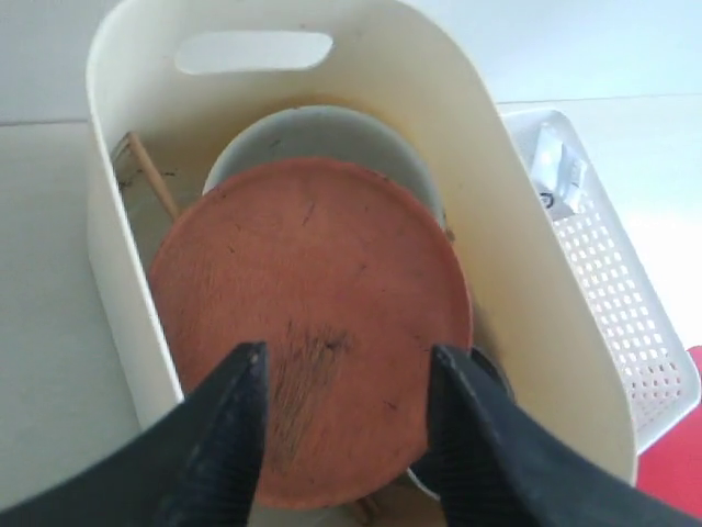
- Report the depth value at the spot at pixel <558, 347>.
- ~25.3 cm
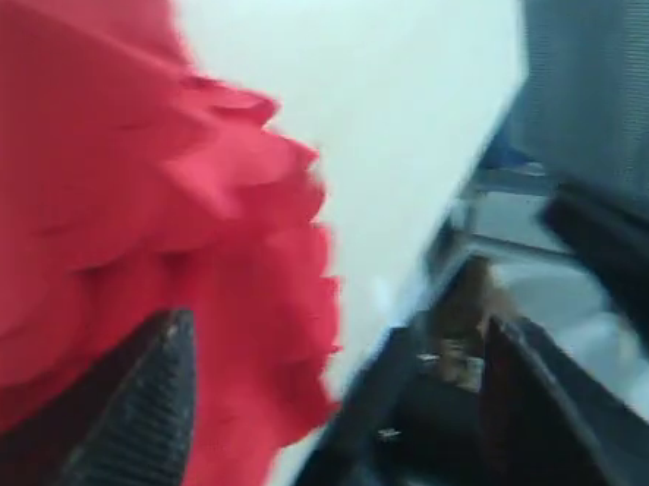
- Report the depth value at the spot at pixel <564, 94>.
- ~160.4 cm
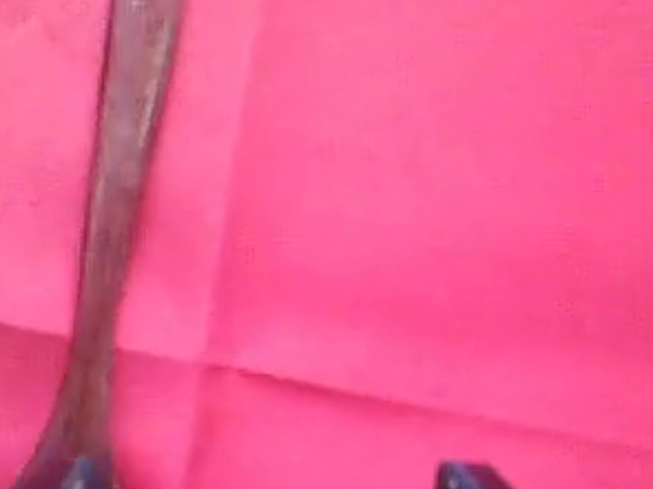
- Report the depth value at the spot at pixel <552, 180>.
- ~25.1 cm
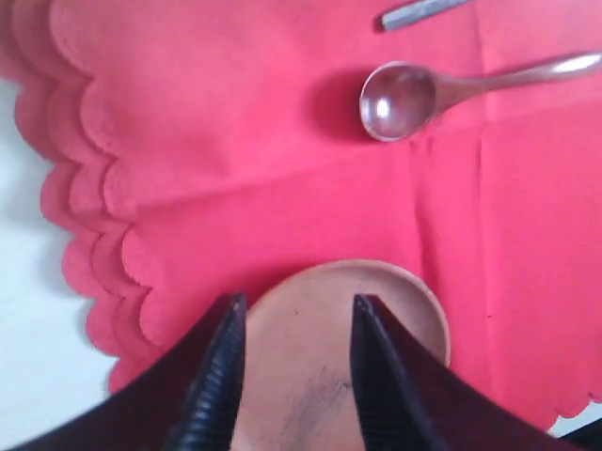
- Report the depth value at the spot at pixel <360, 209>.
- ~26.8 cm
